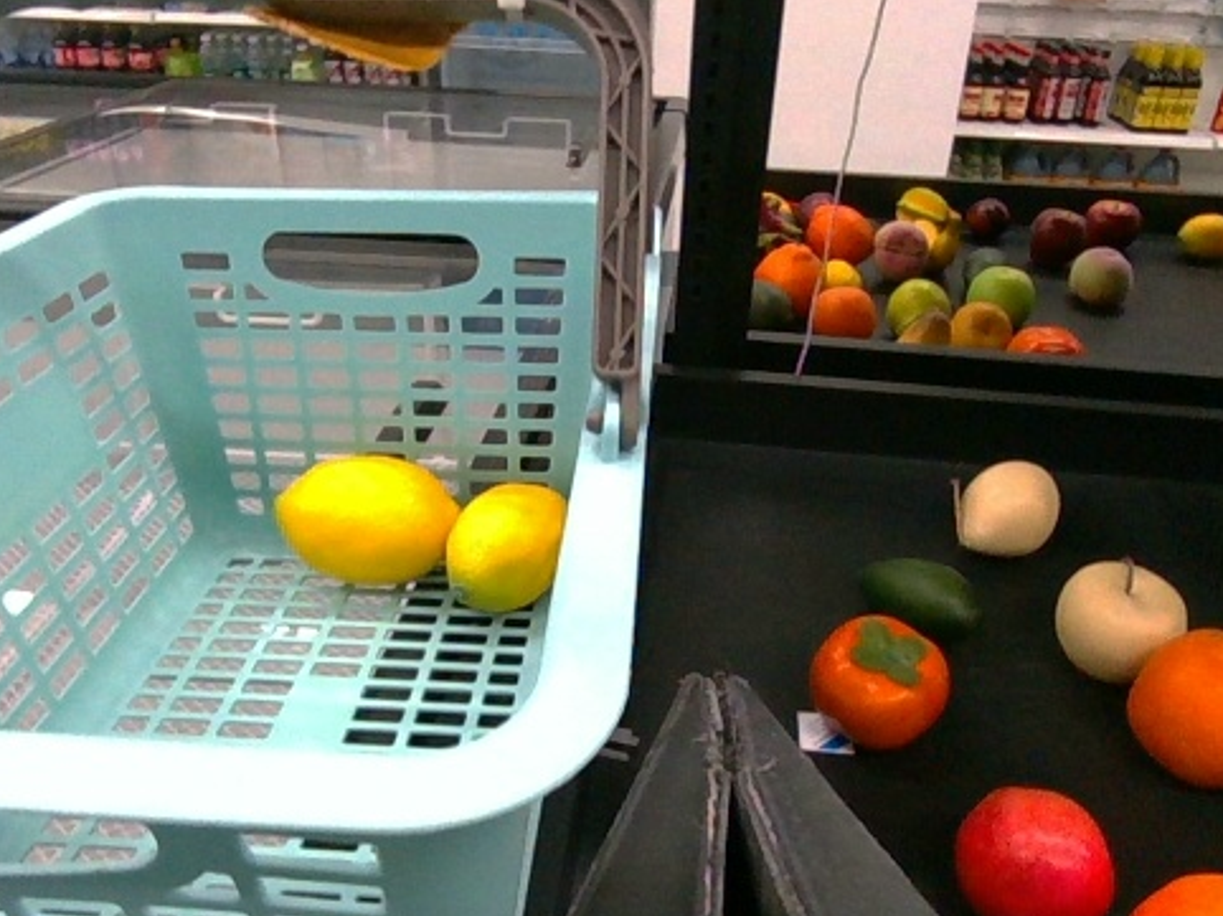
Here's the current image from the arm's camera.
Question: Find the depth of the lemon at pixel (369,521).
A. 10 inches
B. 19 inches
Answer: B

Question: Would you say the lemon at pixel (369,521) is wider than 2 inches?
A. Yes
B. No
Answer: A

